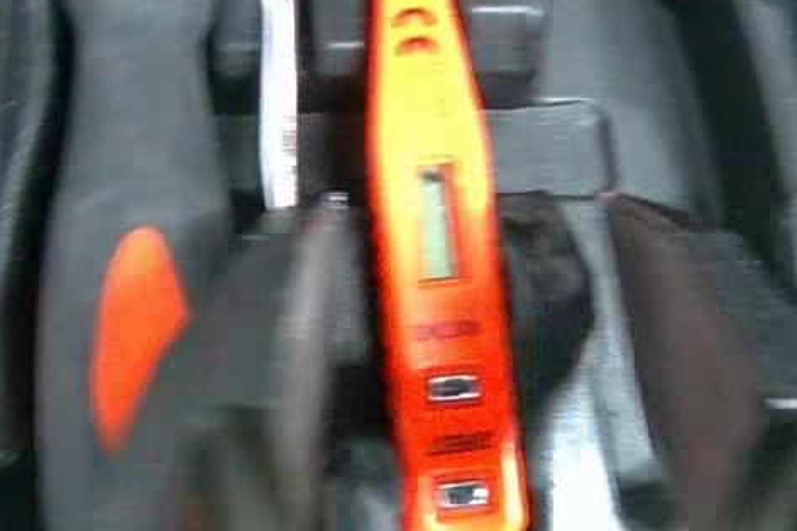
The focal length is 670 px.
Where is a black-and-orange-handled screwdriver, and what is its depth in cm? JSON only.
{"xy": [127, 283], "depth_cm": 7.7}
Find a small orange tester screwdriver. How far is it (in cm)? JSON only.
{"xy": [432, 264], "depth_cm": 9.4}
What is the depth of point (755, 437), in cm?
6.5
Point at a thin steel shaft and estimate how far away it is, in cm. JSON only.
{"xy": [278, 29], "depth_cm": 10.1}
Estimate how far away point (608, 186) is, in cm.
12.2
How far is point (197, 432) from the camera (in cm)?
6.4
